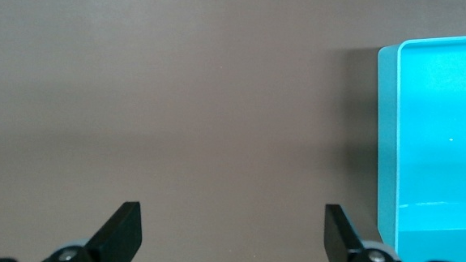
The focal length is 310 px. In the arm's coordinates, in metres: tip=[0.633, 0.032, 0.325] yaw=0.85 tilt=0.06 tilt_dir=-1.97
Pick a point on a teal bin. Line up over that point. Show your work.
Teal bin: pixel (386, 145)
Spot straight below the gripper: (259, 106)
Gap right in the picture ~ 0.180 m
Gap up in the picture ~ -0.047 m
Picture right, in the arm's axes = (cos(yaw), sin(yaw)) = (cos(0.85), sin(0.85)) = (0.660, 0.751)
Picture up, in the arm's axes = (-sin(yaw), cos(yaw)) = (-0.751, 0.660)
Move = gap right * picture right + gap up * picture up = 0.180 * (0.660, 0.751) + (-0.047) * (-0.751, 0.660) = (0.154, 0.104) m
Goal = tip + move = (0.633, 0.032) + (0.154, 0.104) = (0.787, 0.136) m
Length of the move = sqrt(0.154**2 + 0.104**2) = 0.186 m
Lined up before moving (within 0.02 m)? 0.186 >= 0.02, so no
